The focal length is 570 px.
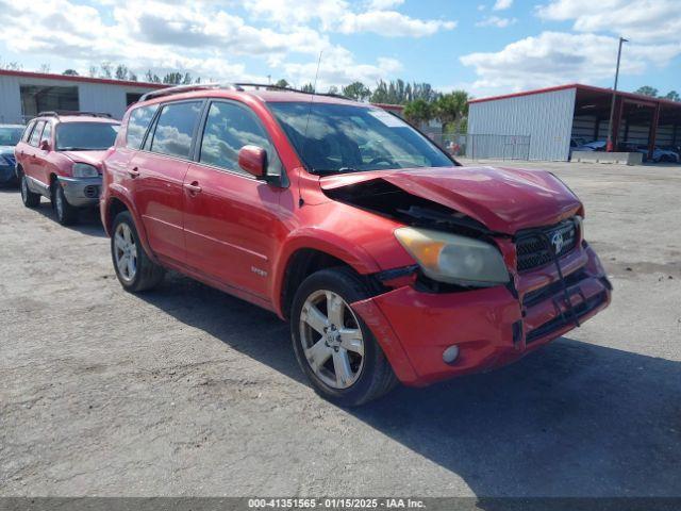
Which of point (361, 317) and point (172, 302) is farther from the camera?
point (172, 302)

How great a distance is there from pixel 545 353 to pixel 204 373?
2.44 metres

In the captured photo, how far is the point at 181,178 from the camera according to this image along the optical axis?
451 cm

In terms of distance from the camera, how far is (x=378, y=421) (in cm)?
323

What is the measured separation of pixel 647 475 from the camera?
2711mm

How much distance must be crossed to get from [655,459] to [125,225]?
15.5ft

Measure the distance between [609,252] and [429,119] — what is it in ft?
190

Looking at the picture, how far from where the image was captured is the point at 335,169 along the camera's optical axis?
12.3 ft

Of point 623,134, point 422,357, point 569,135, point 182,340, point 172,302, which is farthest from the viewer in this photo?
point 623,134

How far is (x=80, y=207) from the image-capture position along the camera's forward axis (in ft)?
29.7

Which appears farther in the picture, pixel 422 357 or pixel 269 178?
pixel 269 178

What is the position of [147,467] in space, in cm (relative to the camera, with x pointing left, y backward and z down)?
(94, -276, 104)

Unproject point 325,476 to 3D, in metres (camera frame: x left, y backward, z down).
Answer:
(0.07, -2.71, 1.06)

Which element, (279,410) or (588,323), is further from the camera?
(588,323)

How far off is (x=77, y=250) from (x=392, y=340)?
236 inches

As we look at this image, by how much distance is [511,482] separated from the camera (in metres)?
2.67

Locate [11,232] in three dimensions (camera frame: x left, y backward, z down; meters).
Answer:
(5.13, -8.81, -0.36)

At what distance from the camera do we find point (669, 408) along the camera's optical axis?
337cm

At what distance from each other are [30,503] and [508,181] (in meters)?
3.03

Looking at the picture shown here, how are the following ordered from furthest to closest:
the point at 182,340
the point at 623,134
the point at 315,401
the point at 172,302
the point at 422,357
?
1. the point at 623,134
2. the point at 172,302
3. the point at 182,340
4. the point at 315,401
5. the point at 422,357

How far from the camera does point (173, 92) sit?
5234 mm

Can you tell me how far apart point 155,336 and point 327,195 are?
79.1 inches

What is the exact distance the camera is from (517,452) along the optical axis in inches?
115
